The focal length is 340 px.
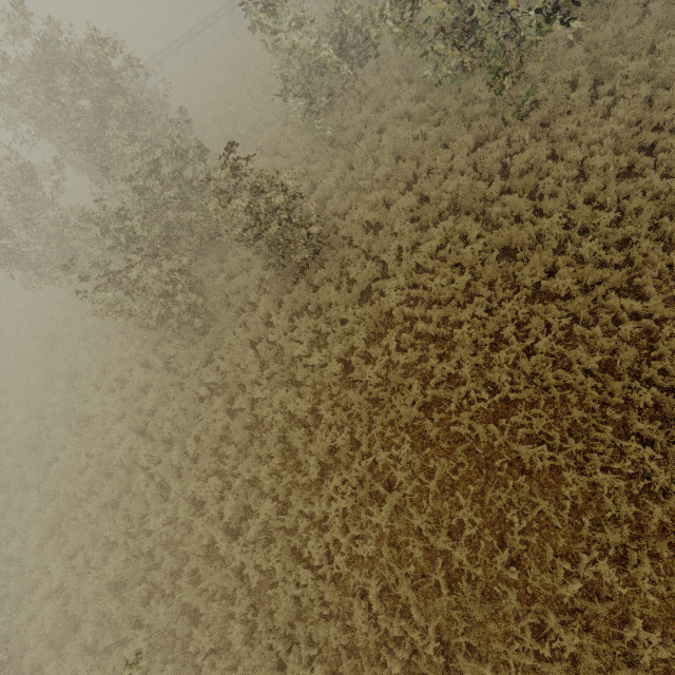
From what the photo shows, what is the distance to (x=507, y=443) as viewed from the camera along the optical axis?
23.7 feet

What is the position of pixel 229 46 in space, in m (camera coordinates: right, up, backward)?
(-7.13, 19.17, -22.27)

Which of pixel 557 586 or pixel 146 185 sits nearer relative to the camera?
pixel 557 586

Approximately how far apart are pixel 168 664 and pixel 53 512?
21.9 feet

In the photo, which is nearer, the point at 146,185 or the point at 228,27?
the point at 146,185

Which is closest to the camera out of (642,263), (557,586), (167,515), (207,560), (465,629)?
(557,586)

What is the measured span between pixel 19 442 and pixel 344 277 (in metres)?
14.5

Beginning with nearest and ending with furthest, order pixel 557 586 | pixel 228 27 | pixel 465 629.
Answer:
pixel 557 586 → pixel 465 629 → pixel 228 27

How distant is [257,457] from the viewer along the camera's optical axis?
936cm

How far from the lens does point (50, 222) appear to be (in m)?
13.3

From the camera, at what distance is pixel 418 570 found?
22.6 feet

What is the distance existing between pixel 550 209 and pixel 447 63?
16.8ft

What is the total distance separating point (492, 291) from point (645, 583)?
5.88m

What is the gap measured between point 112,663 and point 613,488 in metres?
11.7

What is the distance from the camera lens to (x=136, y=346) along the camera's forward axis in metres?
12.9

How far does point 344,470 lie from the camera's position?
793 cm

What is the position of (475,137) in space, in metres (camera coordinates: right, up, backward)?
(4.40, 6.39, -10.79)

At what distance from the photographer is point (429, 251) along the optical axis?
971 cm

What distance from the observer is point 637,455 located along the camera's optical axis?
634 cm

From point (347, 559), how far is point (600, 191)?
34.7 feet

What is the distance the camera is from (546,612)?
593cm

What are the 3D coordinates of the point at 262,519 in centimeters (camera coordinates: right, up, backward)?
(-182, -439, -814)

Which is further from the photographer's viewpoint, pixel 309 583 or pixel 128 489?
pixel 128 489
